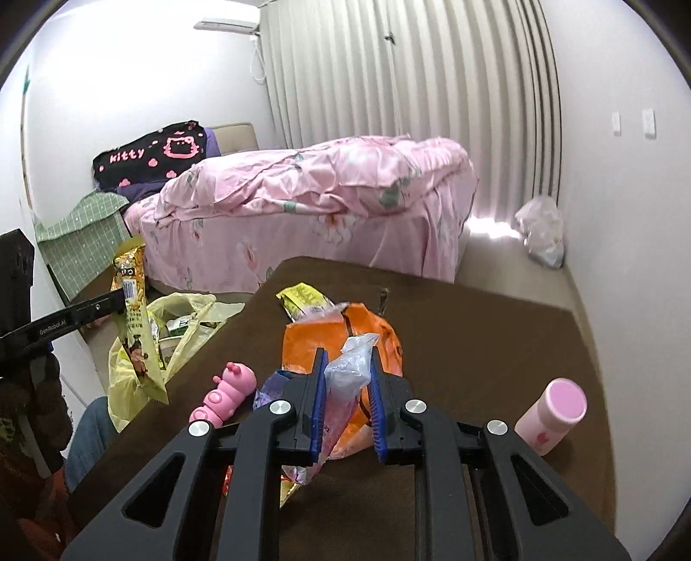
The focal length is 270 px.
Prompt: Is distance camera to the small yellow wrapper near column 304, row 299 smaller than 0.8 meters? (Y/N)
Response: Y

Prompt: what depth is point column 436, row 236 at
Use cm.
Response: About 52.7 centimeters

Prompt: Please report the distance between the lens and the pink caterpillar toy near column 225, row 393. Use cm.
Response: About 22.7 centimeters

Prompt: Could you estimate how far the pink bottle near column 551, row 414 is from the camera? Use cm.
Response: About 15.3 centimeters

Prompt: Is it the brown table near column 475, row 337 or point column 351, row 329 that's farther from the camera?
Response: The brown table near column 475, row 337

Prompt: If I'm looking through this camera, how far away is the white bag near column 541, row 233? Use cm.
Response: About 129.8 centimeters

